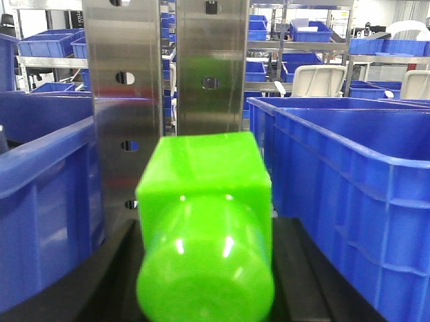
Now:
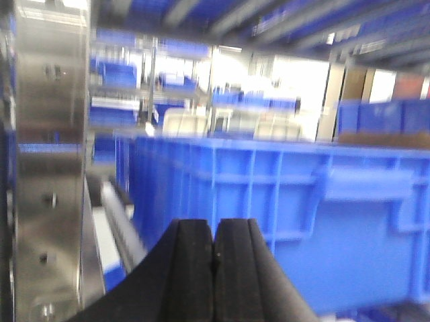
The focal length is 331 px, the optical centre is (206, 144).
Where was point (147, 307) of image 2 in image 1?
on the gripper
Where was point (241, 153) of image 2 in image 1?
[427, 172]
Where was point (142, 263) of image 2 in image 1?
on the gripper
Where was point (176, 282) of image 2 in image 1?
on the gripper
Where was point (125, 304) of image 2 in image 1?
on the gripper
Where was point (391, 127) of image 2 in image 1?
out of view
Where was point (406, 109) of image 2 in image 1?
out of view
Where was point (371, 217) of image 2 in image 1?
out of view
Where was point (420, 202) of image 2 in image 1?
out of view
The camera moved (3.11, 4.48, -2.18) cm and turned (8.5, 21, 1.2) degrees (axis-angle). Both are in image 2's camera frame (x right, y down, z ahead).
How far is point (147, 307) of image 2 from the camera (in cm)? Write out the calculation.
Same point in image 1: it moves with the camera, so can't triangulate
Estimated depth ~ 6.6 cm
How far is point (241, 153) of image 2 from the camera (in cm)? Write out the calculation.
Same point in image 1: (427, 172)
Lens distortion: small
Without the rotation = (427, 172) rotated by (-8.5, -21, -1.2) degrees = (284, 212)
Shift in y = 212 - 153 = 59 px
Pixels from centre = 212 - 144 = 68 px
Depth = (focal length * move down - pixels from centre * move ahead) / shift = (331 * 4.48 - 68 * (-2.18)) / 59 = (1482.88 - (-148.24)) / 59 = 1631.12 / 59 = 27.6 cm
